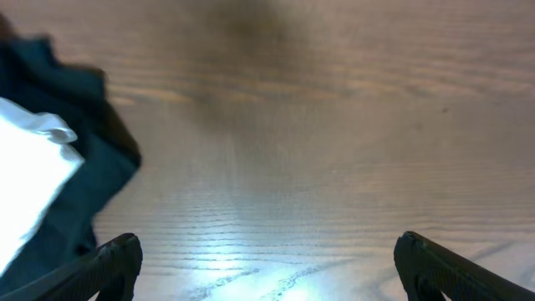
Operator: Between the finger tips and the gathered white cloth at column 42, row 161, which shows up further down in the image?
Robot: the finger tips
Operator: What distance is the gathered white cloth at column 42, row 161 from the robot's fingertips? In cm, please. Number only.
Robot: 19.1
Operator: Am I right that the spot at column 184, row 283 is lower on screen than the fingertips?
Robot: yes
